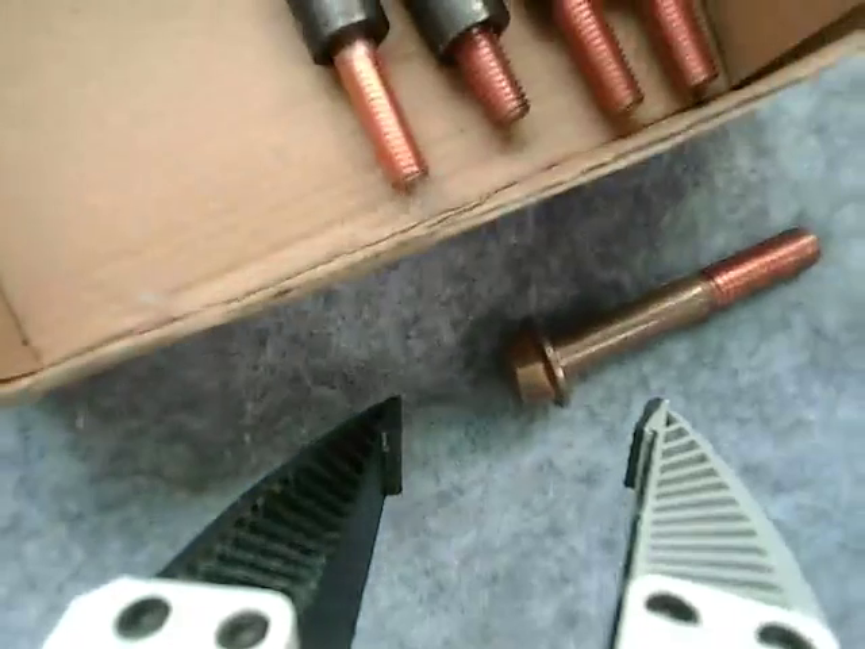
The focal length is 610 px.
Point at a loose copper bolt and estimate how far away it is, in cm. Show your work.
Location: (662, 313)
Endpoints: (513, 376), (802, 271)
Size in pixels = sqrt((802 - 513)^2 + (376 - 271)^2) = 307 px
Real size: about 6.6 cm
Depth = focal length * real size / size in pixels = 610 * 6.6 / 307 = 13.1 cm
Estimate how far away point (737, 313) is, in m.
0.134
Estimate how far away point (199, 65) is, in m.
0.121
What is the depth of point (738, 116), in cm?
12.9
